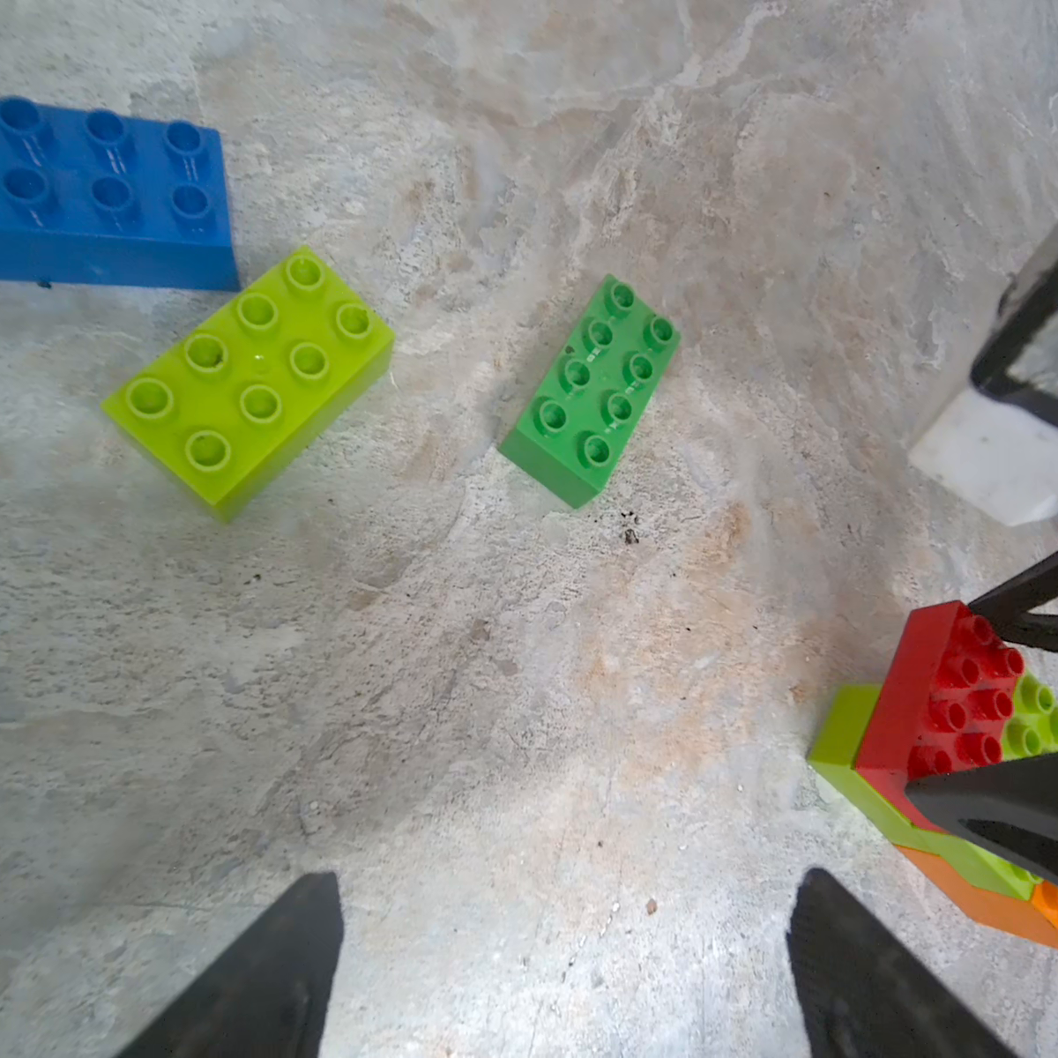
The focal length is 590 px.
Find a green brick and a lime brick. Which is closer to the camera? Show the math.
Green brick: at (592, 391), depth ≈ 17.7 cm
Lime brick: at (249, 382), depth ≈ 14.1 cm
Compare the depths: 14.1 < 17.7
Answer: lime brick
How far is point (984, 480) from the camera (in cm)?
12.0
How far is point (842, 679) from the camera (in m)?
0.216
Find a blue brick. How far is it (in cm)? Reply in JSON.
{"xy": [61, 189], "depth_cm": 13.3}
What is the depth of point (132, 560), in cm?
14.2
